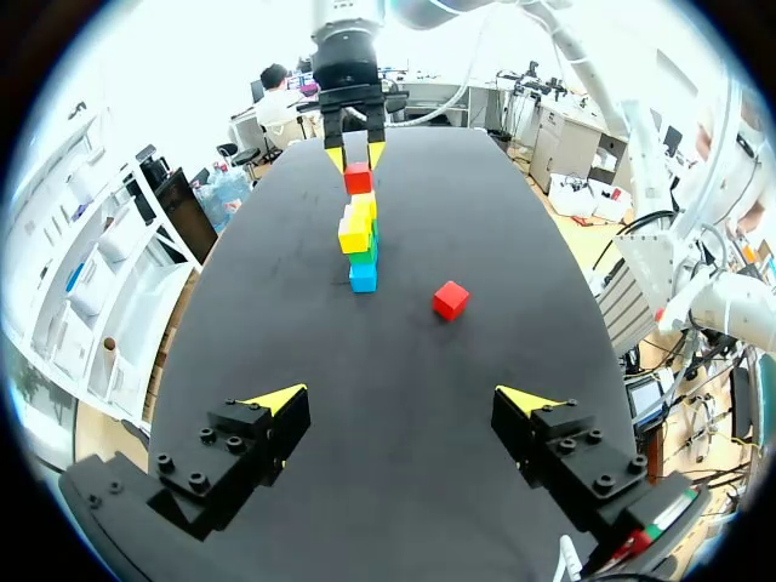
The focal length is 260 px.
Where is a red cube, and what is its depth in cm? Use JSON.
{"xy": [451, 300], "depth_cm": 29.1}
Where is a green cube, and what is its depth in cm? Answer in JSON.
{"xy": [367, 257], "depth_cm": 31.2}
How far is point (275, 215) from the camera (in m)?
0.465
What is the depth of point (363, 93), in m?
0.228
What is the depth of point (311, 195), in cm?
49.5
